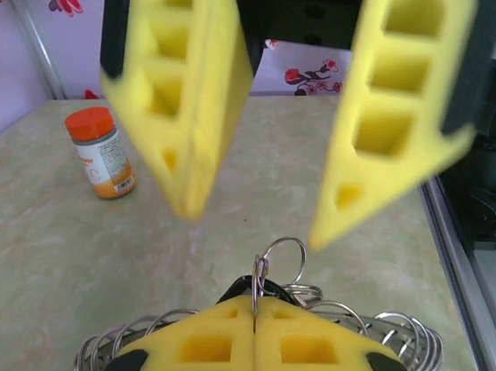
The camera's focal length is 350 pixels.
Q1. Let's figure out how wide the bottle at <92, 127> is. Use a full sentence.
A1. The width of the bottle at <92, 127> is 0.049 meters.

